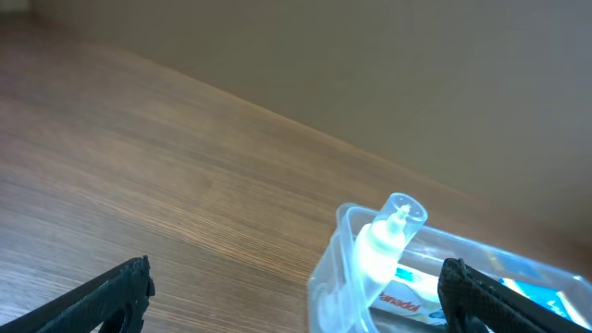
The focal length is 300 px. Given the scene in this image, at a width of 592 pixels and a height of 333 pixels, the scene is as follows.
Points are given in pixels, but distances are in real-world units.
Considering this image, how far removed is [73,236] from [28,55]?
35.7 cm

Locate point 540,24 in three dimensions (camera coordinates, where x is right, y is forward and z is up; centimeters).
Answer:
(39.5, 48.1, 23.1)

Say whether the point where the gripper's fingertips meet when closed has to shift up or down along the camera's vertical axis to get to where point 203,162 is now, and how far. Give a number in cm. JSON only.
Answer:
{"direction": "up", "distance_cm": 4.1}

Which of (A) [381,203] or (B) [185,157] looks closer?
(B) [185,157]

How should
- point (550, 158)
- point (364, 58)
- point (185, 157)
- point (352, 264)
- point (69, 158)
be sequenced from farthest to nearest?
1. point (550, 158)
2. point (364, 58)
3. point (185, 157)
4. point (69, 158)
5. point (352, 264)

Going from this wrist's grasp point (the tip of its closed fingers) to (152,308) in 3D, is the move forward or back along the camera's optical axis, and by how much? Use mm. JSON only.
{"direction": "forward", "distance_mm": 133}

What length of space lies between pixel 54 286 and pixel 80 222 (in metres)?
0.062

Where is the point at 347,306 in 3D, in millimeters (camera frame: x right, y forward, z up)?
(34, 199, -93)

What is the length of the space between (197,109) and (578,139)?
716mm

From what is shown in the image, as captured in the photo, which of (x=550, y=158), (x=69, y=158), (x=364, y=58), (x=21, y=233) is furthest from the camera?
(x=550, y=158)

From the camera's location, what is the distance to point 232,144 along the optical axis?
17.97 inches

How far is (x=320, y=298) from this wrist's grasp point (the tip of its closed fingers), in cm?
18.8

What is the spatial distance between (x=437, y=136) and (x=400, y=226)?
17.80 inches

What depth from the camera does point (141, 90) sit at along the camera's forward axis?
1.577 feet

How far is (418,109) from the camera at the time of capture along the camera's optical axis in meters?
0.575

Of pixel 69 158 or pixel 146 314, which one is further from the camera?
pixel 69 158

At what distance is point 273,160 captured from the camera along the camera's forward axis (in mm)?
464

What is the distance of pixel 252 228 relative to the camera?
33.6 centimetres

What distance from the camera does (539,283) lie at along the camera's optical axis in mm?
332

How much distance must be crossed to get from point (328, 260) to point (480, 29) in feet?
1.561

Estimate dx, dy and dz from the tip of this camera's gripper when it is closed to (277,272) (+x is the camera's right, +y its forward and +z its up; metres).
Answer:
(-0.018, 0.206, -0.071)

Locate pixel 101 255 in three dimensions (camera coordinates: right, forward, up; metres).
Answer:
(-0.161, 0.245, -0.073)

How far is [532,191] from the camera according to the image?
64.6 centimetres

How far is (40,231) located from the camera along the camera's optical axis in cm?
24.2

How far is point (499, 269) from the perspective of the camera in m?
0.335

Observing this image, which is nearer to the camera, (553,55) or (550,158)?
(553,55)

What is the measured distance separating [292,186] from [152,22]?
15.82 inches
